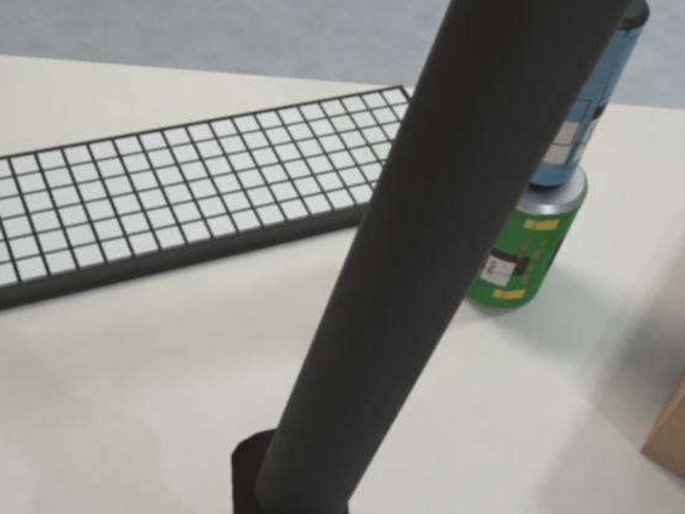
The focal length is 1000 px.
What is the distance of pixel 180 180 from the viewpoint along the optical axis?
73.4cm

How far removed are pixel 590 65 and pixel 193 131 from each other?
55.5cm

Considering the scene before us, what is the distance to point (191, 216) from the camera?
71.2cm

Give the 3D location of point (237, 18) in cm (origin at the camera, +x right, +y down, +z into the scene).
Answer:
(-22.7, -51.4, 215.9)

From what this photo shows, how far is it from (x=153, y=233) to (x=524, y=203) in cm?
25.7

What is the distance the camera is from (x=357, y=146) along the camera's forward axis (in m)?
0.791

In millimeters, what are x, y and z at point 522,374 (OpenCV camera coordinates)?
(125, 82, 691)

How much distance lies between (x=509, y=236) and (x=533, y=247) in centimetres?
1.9

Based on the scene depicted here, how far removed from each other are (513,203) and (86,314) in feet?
1.453

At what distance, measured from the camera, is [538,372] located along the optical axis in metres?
0.694

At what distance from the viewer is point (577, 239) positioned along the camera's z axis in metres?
0.786

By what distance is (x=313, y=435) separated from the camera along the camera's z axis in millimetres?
373

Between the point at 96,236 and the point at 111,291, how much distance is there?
1.61 inches

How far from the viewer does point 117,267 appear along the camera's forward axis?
0.676 m

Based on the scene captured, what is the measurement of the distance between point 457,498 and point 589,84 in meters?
0.265

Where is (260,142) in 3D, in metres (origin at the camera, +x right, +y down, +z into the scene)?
(-0.064, -0.088, 0.774)

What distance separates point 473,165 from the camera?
265 millimetres

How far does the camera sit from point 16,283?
2.144 ft
